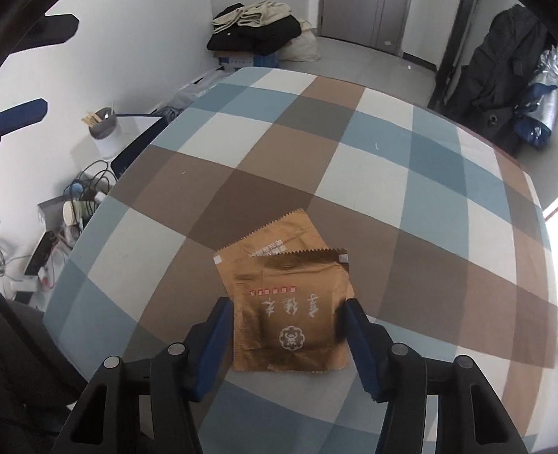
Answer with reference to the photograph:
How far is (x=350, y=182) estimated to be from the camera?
0.532ft

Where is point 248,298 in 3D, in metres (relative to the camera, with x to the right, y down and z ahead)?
(-0.016, 0.036, 0.116)

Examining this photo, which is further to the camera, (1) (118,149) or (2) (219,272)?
(1) (118,149)

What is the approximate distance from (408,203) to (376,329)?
0.353ft

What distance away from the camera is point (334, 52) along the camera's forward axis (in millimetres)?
1465

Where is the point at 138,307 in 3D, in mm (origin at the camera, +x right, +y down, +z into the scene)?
(-87, 47, 119)

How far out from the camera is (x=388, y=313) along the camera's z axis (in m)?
0.115

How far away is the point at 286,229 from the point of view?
0.456ft

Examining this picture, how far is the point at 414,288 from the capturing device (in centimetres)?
12.1

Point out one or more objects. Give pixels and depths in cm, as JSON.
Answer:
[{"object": "brown wrapper", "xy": [289, 312], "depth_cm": 10.7}]

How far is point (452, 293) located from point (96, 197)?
32.65 inches

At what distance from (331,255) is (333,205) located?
0.048 metres

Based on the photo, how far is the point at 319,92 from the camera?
0.230 meters

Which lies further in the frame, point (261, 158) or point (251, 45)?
point (251, 45)

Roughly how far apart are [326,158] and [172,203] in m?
0.120

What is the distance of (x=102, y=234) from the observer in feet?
0.476

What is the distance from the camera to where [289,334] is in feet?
0.342

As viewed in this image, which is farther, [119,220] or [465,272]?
[119,220]
